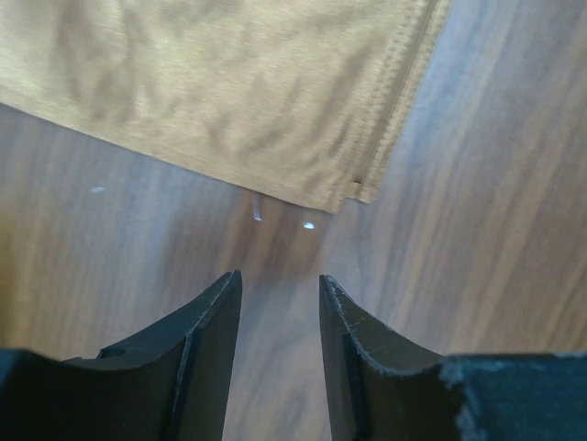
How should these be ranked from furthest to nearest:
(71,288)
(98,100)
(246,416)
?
(246,416) → (71,288) → (98,100)

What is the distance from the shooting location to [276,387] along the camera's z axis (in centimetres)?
20.0

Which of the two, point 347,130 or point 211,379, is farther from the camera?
point 347,130

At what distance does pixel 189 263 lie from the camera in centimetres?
18.0

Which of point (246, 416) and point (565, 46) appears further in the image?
point (246, 416)

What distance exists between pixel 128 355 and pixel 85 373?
3.0cm

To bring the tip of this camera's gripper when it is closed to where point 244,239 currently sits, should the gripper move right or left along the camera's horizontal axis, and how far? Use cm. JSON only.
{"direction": "left", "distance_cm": 1.9}

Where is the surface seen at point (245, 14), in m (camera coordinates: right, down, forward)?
(-0.024, -0.091, 0.155)

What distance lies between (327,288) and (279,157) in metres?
0.07

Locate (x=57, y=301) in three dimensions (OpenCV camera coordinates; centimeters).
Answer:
(-12.3, 4.0, 18.0)

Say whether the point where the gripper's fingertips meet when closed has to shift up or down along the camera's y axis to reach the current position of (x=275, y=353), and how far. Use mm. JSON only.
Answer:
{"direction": "down", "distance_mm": 46}

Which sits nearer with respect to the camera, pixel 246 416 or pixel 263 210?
pixel 263 210

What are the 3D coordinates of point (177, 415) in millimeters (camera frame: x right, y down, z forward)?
(-23, 37, 68)

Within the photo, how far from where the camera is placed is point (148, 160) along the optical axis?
166 millimetres

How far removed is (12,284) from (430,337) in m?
0.22

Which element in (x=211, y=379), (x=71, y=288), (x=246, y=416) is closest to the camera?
(x=211, y=379)

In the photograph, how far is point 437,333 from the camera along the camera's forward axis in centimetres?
19.9

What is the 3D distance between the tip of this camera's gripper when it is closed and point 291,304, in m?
0.04

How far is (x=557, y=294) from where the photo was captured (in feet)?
0.65

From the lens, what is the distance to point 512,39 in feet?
0.54

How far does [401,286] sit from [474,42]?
0.403 ft

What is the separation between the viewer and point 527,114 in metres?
0.17

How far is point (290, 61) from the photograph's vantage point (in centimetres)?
16.0

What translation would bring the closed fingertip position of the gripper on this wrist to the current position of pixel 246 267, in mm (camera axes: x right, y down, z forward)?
(-19, -2, 34)

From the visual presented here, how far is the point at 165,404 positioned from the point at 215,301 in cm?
4.7

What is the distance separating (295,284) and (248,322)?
0.109ft

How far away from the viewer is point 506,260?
0.19 metres
